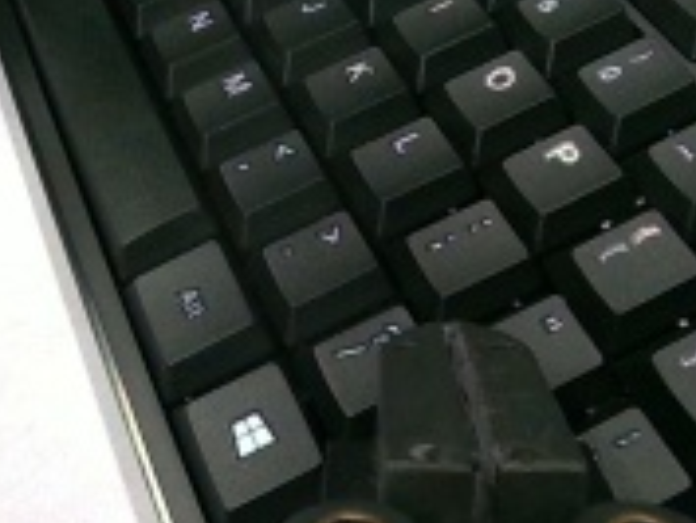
Quick one: depth of the spot at (536, 190)? Reply in plain English.
Answer:
In camera coordinates, the spot at (536, 190) has a depth of 127 mm.
The black keyboard near (513, 151) and the spot at (296, 458): distance? Reply in plain English.
Answer:
The straight-line distance between the black keyboard near (513, 151) and the spot at (296, 458) is 59 mm.
How much distance separates the camera from the black keyboard near (513, 151)? Reply in plain English.
Answer:
The distance from the camera to the black keyboard near (513, 151) is 136 mm.
how far away is the spot at (678, 25) from the camera in this shot
Reply in plain English.
Answer:
The distance from the camera to the spot at (678, 25) is 142 mm.
depth of the spot at (289, 131)
Reply in plain English.
Answer:
The spot at (289, 131) sits 145 mm from the camera.
distance from camera to the spot at (194, 174)? Reply in plain English.
Answer:
The camera is separated from the spot at (194, 174) by 147 mm.
If I'm looking through this camera, how far away is the spot at (674, 214)? Reply in plain English.
Answer:
The depth at the spot at (674, 214) is 124 mm.
Nearer to camera: the spot at (171, 100), or the spot at (296, 458)? Reply in plain English.
Answer:
Of the spot at (171, 100) and the spot at (296, 458), the camera is closer to the spot at (296, 458).
